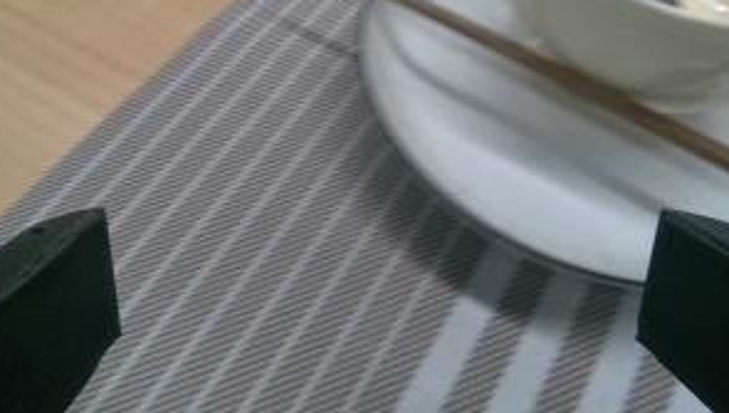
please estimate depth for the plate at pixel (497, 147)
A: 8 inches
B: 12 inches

A

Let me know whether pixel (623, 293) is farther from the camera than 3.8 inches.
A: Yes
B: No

A

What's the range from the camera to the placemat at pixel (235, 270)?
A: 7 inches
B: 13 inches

A

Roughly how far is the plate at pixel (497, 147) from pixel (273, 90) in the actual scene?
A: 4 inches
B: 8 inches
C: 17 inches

A

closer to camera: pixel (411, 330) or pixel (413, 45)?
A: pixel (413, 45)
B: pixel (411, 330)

B

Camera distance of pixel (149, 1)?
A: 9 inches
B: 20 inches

A

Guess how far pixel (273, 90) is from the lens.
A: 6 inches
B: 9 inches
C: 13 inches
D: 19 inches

B

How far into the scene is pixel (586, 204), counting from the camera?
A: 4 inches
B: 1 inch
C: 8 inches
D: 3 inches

C

